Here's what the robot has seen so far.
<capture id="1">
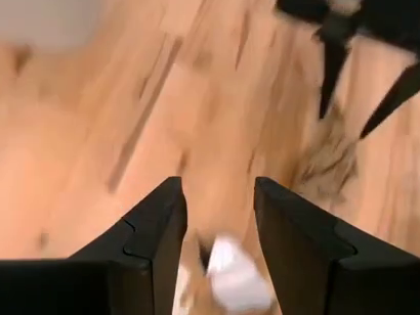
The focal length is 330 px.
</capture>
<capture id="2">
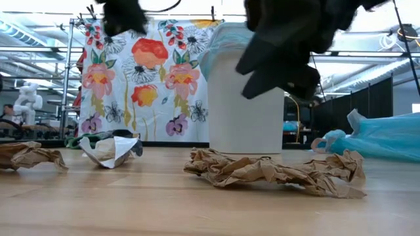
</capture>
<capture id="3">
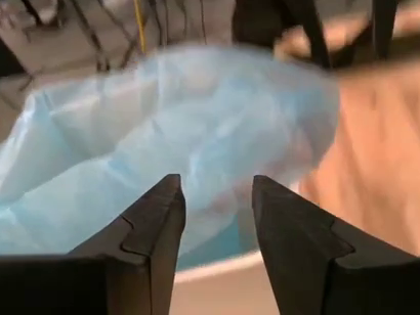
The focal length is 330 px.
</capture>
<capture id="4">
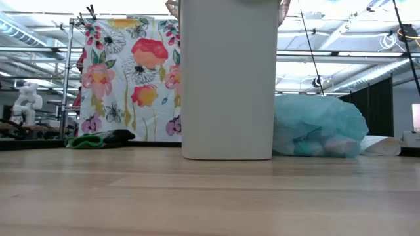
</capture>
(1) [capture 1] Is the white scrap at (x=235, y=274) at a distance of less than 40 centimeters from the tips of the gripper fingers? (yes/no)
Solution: Yes.
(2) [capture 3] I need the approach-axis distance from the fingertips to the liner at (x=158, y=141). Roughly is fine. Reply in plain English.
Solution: The approach depth from the fingertips to the liner at (x=158, y=141) is about 7 centimeters.
